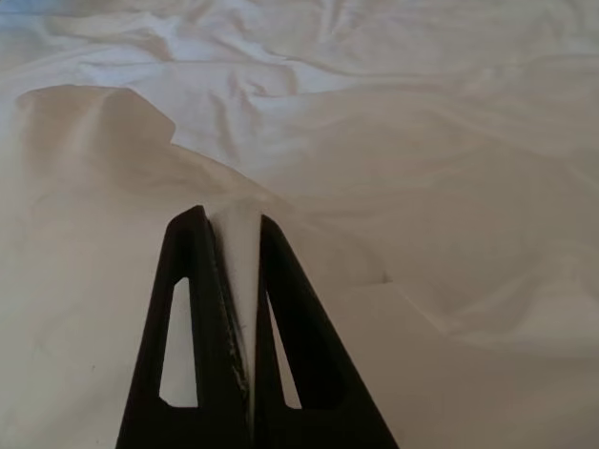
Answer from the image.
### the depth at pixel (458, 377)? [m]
~0.459 m

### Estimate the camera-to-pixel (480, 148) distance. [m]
~0.624 m

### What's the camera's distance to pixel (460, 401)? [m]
~0.441 m

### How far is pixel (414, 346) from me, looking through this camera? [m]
~0.479 m

